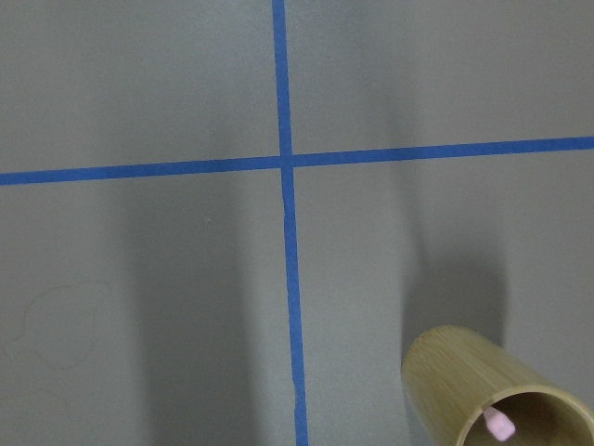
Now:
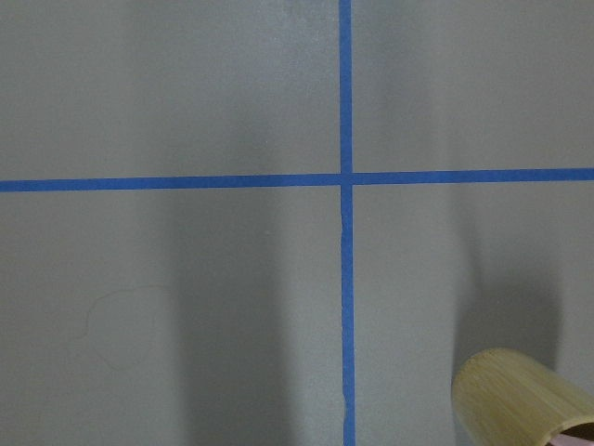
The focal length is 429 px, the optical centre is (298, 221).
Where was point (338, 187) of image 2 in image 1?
[278, 170]
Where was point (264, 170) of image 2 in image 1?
[202, 155]
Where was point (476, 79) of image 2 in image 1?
[413, 54]
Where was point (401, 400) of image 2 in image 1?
[351, 383]
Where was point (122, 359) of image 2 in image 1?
[64, 358]
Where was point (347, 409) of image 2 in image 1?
[298, 395]
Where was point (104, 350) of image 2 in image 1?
[44, 350]
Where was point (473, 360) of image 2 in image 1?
[421, 338]
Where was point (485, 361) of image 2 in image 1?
[431, 339]
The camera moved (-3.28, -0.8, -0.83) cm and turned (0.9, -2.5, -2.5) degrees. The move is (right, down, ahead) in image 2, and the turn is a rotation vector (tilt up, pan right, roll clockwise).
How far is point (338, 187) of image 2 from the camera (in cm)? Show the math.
In image 1: (278, 170)
Lens distortion: small
Corrected for the turn = (278, 170) rotated by (-0.9, 2.5, 2.5) degrees = (299, 176)
Disparity in x = 299 - 338 = -39 px
Pixels from centre = 299 - 298 = 1 px
Depth = (focal length * move right - pixels from centre * move ahead) / disparity = (429 * (-3.28) - 1 * (-0.83)) / (-39) = (-1407.12 - (-0.83)) / (-39) = -1406.29 / (-39) = 36.1 cm
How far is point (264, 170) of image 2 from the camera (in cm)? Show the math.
In image 1: (202, 155)
Lens distortion: small
Corrected for the turn = (202, 155) rotated by (-0.9, 2.5, 2.5) degrees = (224, 159)
Disparity in x = 224 - 264 = -40 px
Pixels from centre = 224 - 298 = -74 px
Depth = (focal length * move right - pixels from centre * move ahead) / disparity = (429 * (-3.28) - (-74) * (-0.83)) / (-40) = (-1407.12 - 61.42) / (-40) = -1468.54 / (-40) = 36.7 cm
